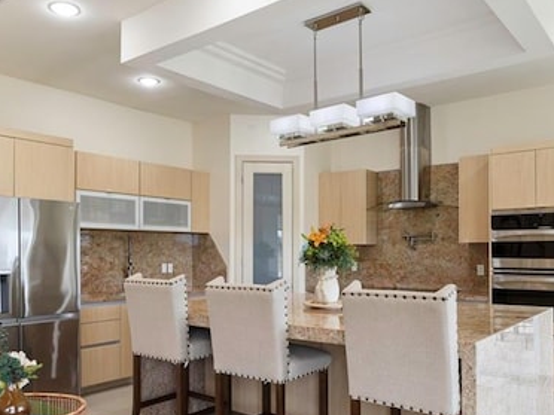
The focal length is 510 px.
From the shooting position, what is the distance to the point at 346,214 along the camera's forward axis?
5.82 m

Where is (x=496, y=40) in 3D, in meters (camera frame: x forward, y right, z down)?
(3.75, 1.52, -1.15)

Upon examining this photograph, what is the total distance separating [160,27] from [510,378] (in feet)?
9.33

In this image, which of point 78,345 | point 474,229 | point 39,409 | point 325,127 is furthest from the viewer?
point 474,229

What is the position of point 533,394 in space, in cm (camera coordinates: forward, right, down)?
(284, 143, 105)

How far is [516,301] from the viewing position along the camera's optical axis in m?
4.53

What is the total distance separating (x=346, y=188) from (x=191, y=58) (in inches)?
100

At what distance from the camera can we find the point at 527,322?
2756 mm

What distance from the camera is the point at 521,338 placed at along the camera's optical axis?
8.74 ft

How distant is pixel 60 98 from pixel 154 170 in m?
1.10

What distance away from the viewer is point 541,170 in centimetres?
449

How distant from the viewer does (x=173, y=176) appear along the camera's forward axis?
548 cm

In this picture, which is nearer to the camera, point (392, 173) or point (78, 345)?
point (78, 345)

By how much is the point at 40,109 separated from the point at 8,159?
0.99 m

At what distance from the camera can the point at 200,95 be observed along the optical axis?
5109mm

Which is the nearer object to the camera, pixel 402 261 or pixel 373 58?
pixel 373 58

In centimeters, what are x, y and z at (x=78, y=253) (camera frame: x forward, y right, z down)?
(423, -167, 39)

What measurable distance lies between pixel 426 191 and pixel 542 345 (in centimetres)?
261

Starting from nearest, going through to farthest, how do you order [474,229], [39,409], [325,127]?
[39,409]
[325,127]
[474,229]

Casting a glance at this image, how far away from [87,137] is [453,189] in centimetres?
379

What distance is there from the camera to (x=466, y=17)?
12.3ft

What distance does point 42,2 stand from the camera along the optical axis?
320cm

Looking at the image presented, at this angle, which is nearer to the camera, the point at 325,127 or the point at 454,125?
the point at 325,127
